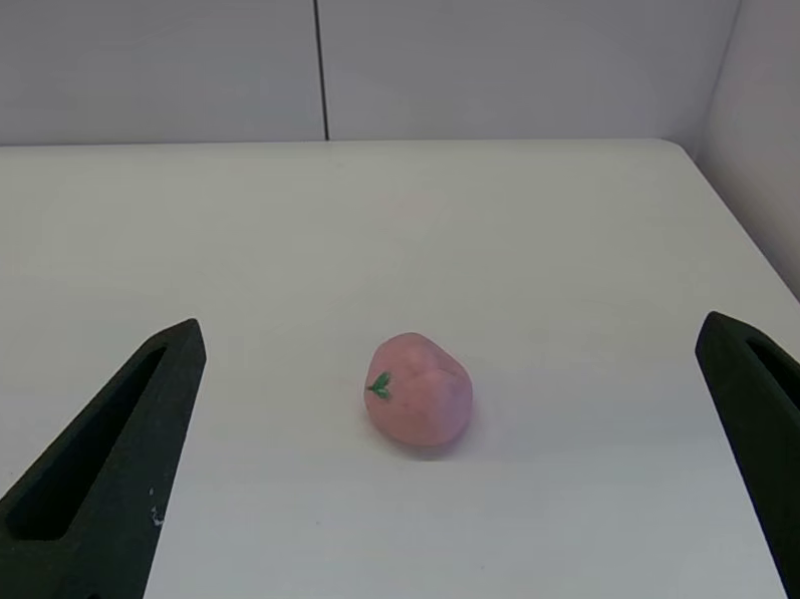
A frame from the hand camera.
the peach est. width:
0.06 m
